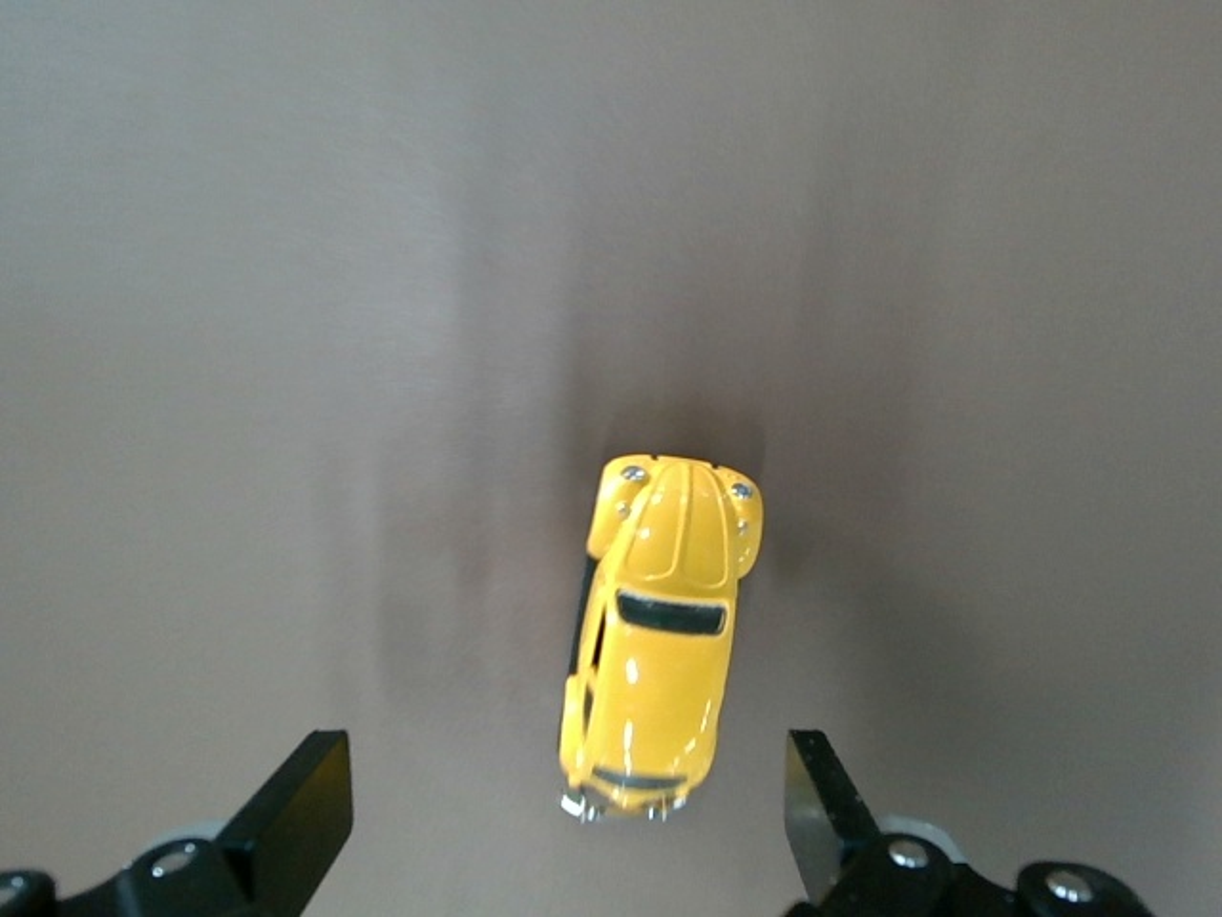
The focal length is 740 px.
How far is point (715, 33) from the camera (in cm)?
20.3
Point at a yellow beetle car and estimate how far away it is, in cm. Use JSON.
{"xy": [676, 526], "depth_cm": 19.5}
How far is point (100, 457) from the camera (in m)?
0.214
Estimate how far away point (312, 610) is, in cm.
22.4
